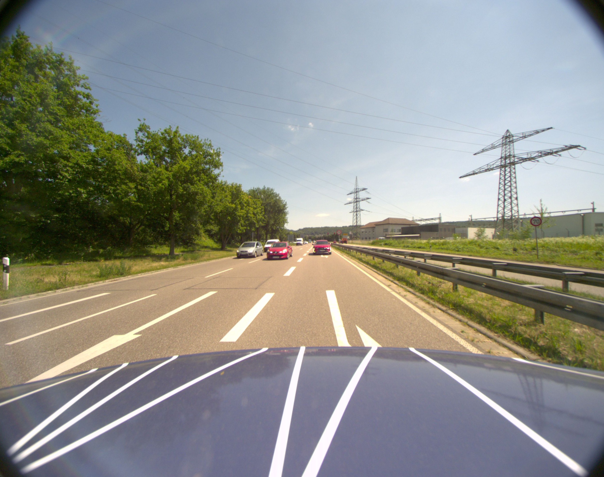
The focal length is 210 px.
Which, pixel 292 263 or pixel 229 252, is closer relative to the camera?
pixel 292 263

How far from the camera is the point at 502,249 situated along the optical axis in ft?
71.8

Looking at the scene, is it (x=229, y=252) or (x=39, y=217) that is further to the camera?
(x=229, y=252)

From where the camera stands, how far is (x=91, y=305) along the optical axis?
6.06m

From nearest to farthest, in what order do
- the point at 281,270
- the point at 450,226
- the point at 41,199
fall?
the point at 281,270 → the point at 41,199 → the point at 450,226

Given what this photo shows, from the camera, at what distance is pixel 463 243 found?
29.8m

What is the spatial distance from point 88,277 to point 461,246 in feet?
112

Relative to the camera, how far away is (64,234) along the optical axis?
18691 mm

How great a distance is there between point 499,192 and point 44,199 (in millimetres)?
66629

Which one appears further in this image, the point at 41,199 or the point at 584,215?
the point at 584,215

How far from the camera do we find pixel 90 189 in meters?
14.4

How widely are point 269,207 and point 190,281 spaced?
3822cm

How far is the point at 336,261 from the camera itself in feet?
49.7

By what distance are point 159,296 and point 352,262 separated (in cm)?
1065

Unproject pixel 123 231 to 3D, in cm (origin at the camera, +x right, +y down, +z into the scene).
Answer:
(-2218, -120, 2616)

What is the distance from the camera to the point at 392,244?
48.3 metres

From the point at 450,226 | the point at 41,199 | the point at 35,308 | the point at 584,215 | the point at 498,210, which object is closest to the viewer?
the point at 35,308

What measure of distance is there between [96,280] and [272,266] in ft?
27.3

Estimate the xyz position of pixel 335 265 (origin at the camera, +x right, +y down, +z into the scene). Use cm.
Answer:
(200, 152, 1324)

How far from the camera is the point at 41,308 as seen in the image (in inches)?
234

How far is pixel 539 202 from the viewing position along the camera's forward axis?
22.4m

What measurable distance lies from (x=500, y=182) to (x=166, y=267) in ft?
197

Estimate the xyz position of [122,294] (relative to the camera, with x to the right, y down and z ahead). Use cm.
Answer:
(-621, 185, 729)
